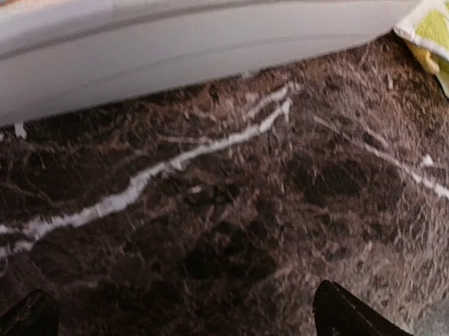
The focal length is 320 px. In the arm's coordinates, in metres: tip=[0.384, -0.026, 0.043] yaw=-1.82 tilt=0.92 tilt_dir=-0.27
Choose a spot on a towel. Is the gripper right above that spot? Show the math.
Towel: pixel (442, 31)
Where the gripper would land: (185, 306)
Offset right in the image ~ 0.184 m
Offset up in the image ~ 0.145 m
Image right, in the arm's axes = (cos(yaw), sin(yaw)) = (cos(-1.82), sin(-1.82)) = (-0.247, -0.969)
Image up, in the arm's axes = (-sin(yaw), cos(yaw)) = (0.969, -0.247)
Move = offset right * image right + offset up * image up = 0.184 * (-0.247, -0.969) + 0.145 * (0.969, -0.247) = (0.095, -0.214) m
New position = tip + move = (0.384, -0.026) + (0.095, -0.214) = (0.479, -0.240) m
Length of the move = sqrt(0.095**2 + (-0.214)**2) = 0.234 m
Lined up (within 0.02 m)? 0.234 >= 0.02, so no
